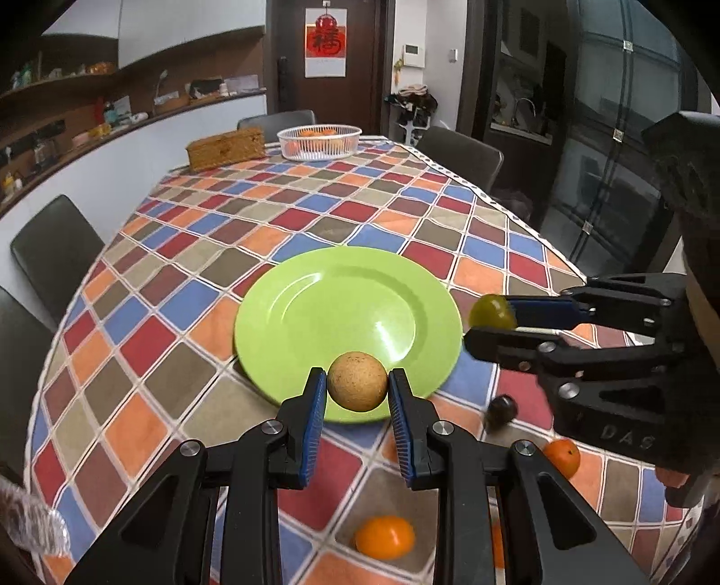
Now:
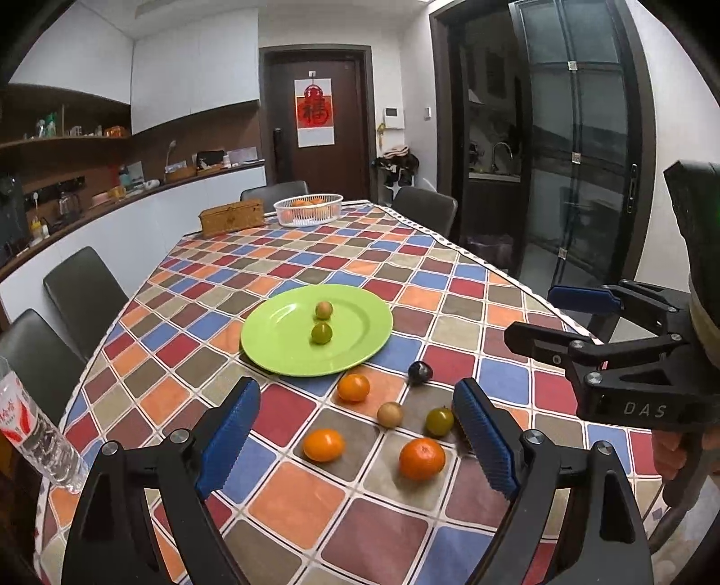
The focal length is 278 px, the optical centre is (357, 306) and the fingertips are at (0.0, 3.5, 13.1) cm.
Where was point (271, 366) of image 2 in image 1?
[276, 390]
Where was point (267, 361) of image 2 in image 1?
[275, 377]
